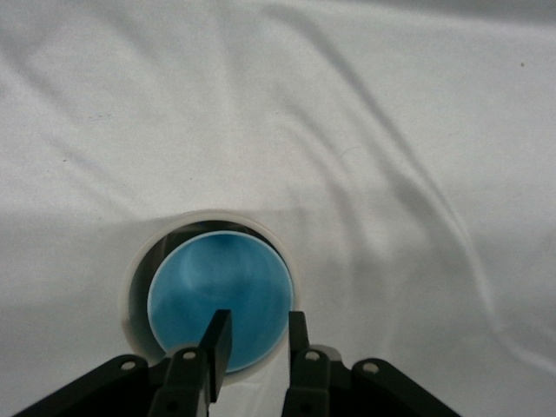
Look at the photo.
distance from camera to the spot at (482, 182)?
(A) 8 inches
(B) 6 inches
(C) 4 inches
(D) 12 inches
(D) 12 inches

Is the camera more than 8 inches away from the spot at (537, 39)?
(A) No
(B) Yes
(B) Yes

I'd like the distance from the camera to the spot at (400, 223).
(A) 6 inches
(B) 2 inches
(C) 4 inches
(D) 11 inches
(D) 11 inches

